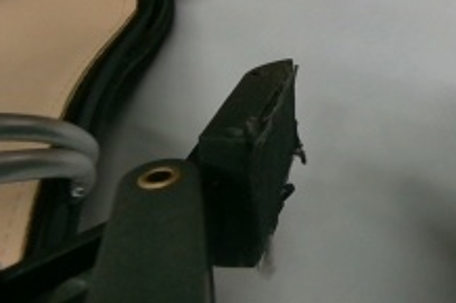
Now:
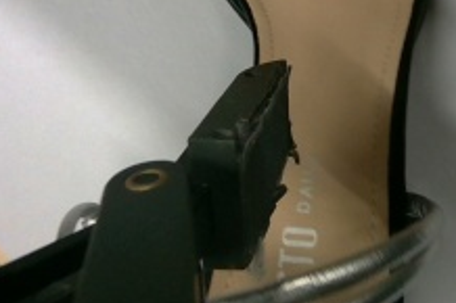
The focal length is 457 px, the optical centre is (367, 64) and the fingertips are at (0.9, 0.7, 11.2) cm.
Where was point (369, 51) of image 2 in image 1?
[61, 75]
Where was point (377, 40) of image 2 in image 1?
[74, 63]
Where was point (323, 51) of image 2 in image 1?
[20, 87]
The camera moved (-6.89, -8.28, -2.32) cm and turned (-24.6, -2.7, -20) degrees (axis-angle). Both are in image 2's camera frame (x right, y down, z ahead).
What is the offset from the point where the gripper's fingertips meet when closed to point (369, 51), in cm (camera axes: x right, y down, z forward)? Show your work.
Match in image 1: (61, 75)
Lens distortion: small
Without the rotation = (61, 75) rotated by (24.6, 2.7, 20) degrees = (103, -244)
Disparity in y = -244 − 51 = -295 px
Pixels from centre = -244 − 64 = -308 px
Depth = (focal length × move down − pixels from centre × move ahead) / disparity = (457 × (-8.28) − (-308) × (-2.32)) / (-295) = (-3783.96 − 714.56) / (-295) = -4498.52 / (-295) = 15.2 cm
Right of the camera = (x − centre x) × depth / focal length = (369 − 367) × 15.2 / 457 = 0.1 cm
Down from the camera = (y − centre y) × depth / focal length = (51 − 64) × 15.2 / 457 = -0.4 cm
Offset = (right, down, depth) − fingertips = (0.1, -0.4, 15.2) − (0.9, 0.7, 11.2) = (-0.8, -1.1, 4.0) cm
Between the fingers? no
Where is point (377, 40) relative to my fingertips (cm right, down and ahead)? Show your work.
Match in image 1: (74, 63)
Lens distortion: small
Without the rotation = (74, 63) rotated by (24.6, 2.7, 20) degrees = (119, -254)
Disparity in y = -254 − 40 = -294 px
Pixels from centre = -254 − 64 = -318 px
Depth = (focal length × move down − pixels from centre × move ahead) / disparity = (457 × (-8.28) − (-318) × (-2.32)) / (-294) = (-3783.96 − 737.76) / (-294) = -4521.72 / (-294) = 15.4 cm
Right of the camera = (x − centre x) × depth / focal length = (377 − 367) × 15.4 / 457 = 0.3 cm
Down from the camera = (y − centre y) × depth / focal length = (40 − 64) × 15.4 / 457 = -0.8 cm
Offset = (right, down, depth) − fingertips = (0.3, -0.8, 15.4) − (0.9, 0.7, 11.2) = (-0.6, -1.5, 4.2) cm
Between the fingers? no
